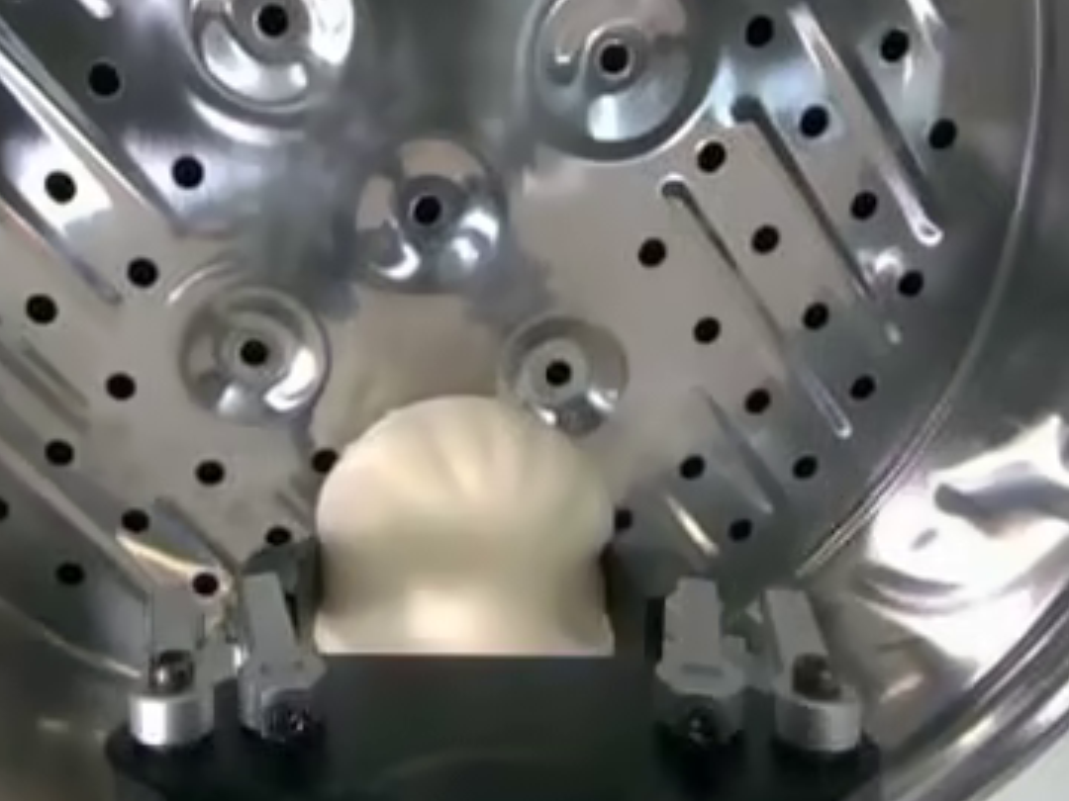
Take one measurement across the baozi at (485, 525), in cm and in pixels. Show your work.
Actual size ≈ 6.9 cm
Endpoints: (316, 525), (610, 525)
Size in the image = 610 − 316 = 294 px
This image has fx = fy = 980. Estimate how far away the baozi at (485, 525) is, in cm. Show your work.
Depth = focal length × actual size ÷ size in the image = 980 × 6.9 ÷ 294 = 23.0 cm
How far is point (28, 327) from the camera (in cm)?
21.7
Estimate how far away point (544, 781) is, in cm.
13.3
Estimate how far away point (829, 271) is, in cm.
23.0
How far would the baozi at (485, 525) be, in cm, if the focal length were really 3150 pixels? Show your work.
Depth = focal length × actual size ÷ size in the image = 3150 × 6.9 ÷ 294 = 73.9 cm
